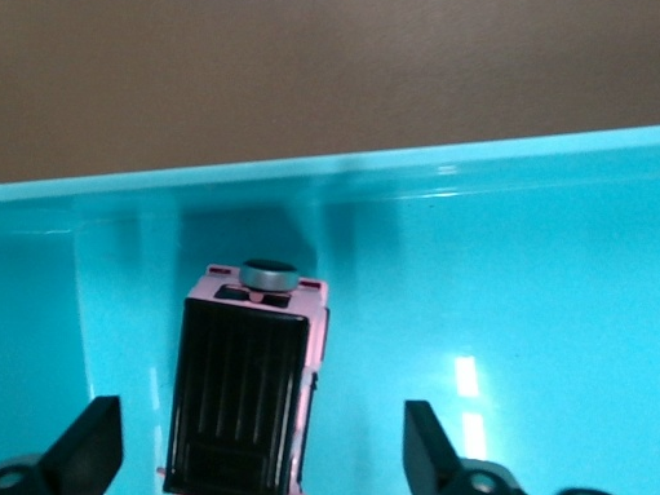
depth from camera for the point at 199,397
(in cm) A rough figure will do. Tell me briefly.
The depth of the point at 199,397 is 16cm.
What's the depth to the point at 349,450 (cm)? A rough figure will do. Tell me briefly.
From the lens, the point at 349,450 is about 22cm away.
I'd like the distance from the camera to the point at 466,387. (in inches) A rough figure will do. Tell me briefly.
Measured from the camera, the point at 466,387 is 8in away.
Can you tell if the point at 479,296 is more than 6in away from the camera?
yes
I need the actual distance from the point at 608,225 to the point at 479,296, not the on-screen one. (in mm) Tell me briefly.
Between the point at 608,225 and the point at 479,296, the distance is 58mm.
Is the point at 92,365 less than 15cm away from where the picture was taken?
no
